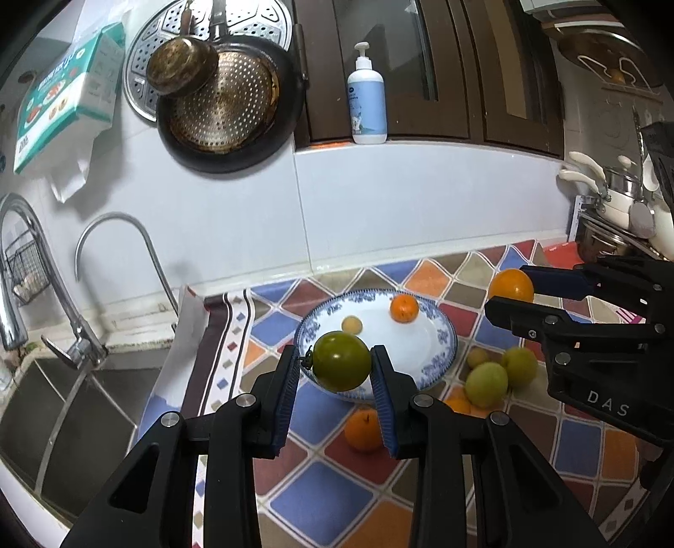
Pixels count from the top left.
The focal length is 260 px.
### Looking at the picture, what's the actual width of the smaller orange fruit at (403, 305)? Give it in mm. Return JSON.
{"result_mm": 43}

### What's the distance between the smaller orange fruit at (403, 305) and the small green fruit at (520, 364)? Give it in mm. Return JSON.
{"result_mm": 182}

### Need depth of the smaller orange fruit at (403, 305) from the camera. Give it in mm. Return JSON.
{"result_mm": 356}

